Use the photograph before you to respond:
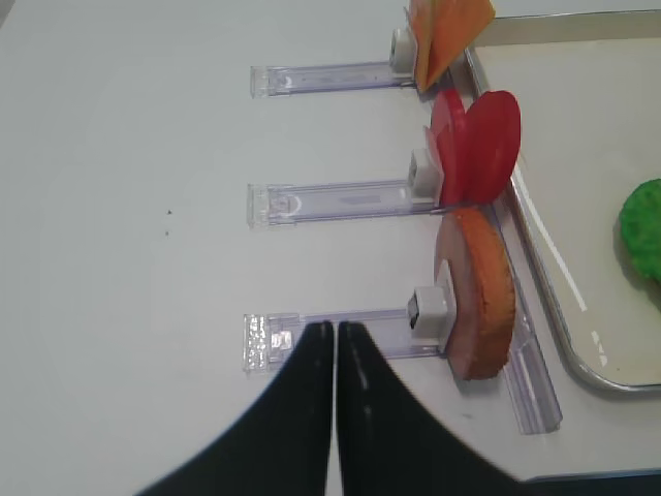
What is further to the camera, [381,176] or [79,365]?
[381,176]

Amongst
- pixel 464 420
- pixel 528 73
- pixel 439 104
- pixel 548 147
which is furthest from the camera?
pixel 528 73

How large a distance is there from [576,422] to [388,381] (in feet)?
0.83

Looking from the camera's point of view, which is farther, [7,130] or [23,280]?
[7,130]

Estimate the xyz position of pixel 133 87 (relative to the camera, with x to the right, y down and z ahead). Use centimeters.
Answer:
(-18.9, -13.1, 48.7)

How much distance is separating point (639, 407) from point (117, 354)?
318 mm

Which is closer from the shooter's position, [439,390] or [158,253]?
[439,390]

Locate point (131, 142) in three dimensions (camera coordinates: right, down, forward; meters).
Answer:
(-0.175, -0.072, 0.445)

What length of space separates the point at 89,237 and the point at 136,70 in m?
0.20

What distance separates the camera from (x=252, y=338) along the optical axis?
0.33m

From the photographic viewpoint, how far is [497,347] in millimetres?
251

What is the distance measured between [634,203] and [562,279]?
69mm

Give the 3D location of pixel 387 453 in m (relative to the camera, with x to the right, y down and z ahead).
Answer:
(0.007, 0.029, 0.065)

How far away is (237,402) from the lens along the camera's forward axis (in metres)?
0.31

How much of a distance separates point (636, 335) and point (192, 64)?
0.44m

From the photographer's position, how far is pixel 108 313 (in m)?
0.35

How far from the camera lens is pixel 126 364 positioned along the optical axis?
32.7 centimetres

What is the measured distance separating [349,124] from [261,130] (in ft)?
0.25

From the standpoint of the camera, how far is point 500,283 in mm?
242

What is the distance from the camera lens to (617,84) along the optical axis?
1.444 feet

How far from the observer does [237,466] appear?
0.205 ft

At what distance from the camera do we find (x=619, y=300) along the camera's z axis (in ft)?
1.07

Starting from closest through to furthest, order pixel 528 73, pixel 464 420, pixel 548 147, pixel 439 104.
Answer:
pixel 464 420, pixel 439 104, pixel 548 147, pixel 528 73
